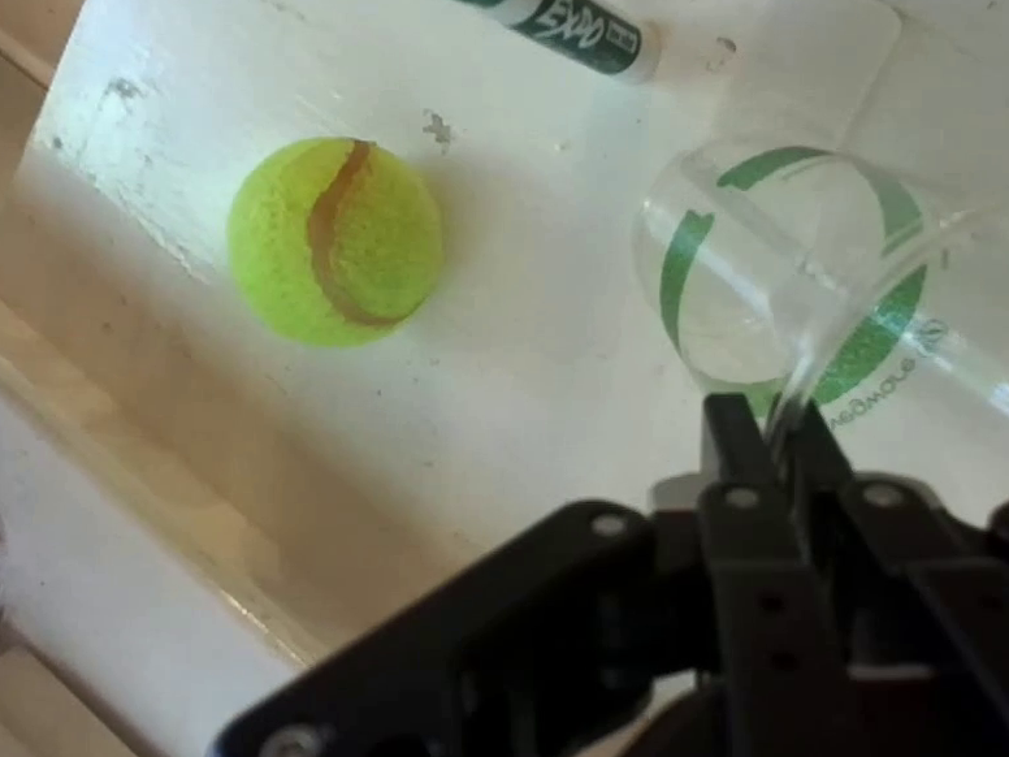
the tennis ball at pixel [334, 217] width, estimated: 6.0 cm
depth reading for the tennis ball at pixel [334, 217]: 26.1 cm
